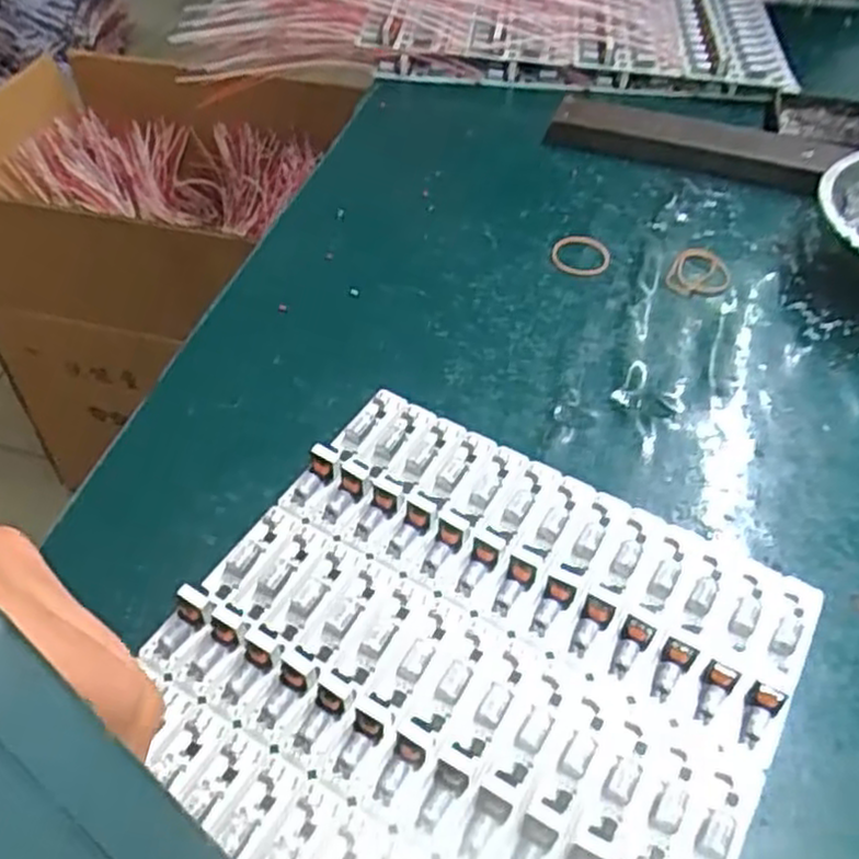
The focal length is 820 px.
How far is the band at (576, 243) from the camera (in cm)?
43.9
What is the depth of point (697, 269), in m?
0.420
